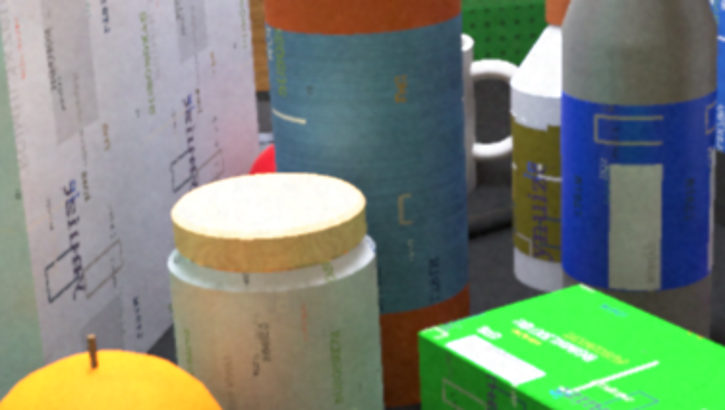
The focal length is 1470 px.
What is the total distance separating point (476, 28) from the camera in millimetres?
2249

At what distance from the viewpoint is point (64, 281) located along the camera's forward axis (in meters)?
0.56

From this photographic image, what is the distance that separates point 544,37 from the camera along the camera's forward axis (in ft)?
2.22

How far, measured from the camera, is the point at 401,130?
21.60 inches

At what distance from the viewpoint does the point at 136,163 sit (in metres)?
0.63

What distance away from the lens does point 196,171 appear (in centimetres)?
69.9

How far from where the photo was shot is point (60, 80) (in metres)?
0.55

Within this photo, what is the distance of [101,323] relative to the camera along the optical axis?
23.40 inches
